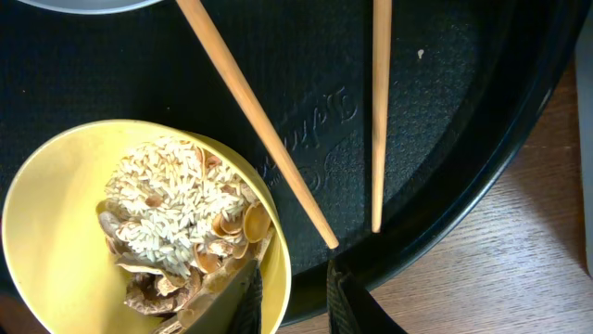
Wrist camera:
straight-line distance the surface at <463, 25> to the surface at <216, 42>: 11.3 cm
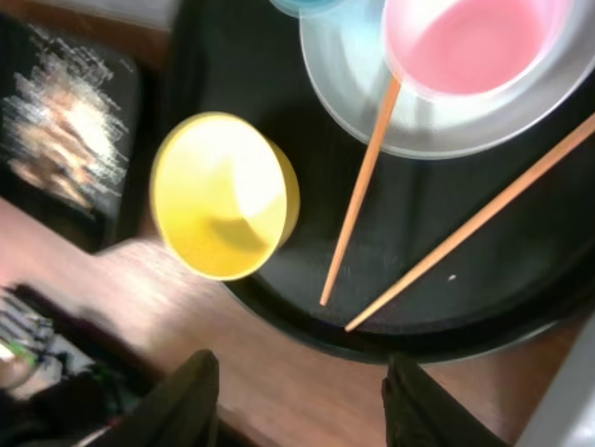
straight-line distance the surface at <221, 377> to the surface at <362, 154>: 24.8 cm
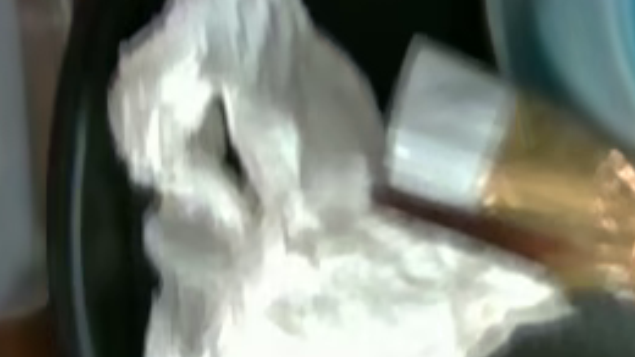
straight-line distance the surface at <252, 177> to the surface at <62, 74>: 5.2 cm
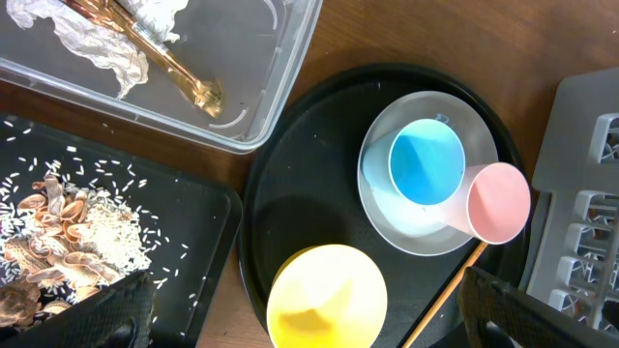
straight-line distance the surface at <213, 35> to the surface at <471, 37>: 31.9 cm
